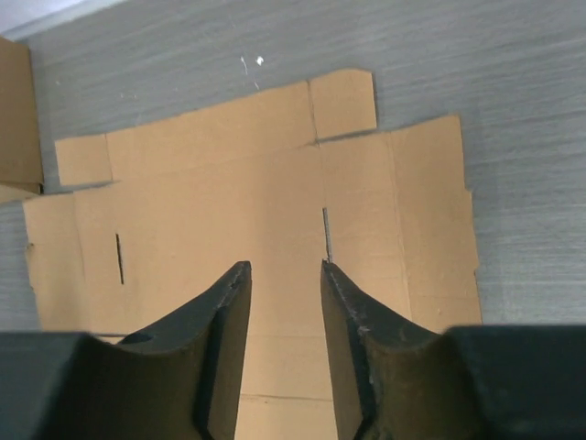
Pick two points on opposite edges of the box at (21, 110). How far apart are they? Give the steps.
True size: about 19.9 cm
Edges: (21, 44), (21, 199)
Size in the image = 199 - 44 = 155 px
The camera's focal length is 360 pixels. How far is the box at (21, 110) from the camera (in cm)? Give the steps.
Depth = focal length * true size / size in the image = 360 * 19.9 / 155 = 46.2 cm
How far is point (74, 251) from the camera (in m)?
0.451
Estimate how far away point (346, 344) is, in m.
0.081
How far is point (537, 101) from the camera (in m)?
0.270
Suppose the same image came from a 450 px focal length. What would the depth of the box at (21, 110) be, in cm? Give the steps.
Depth = focal length * true size / size in the image = 450 * 19.9 / 155 = 57.8 cm
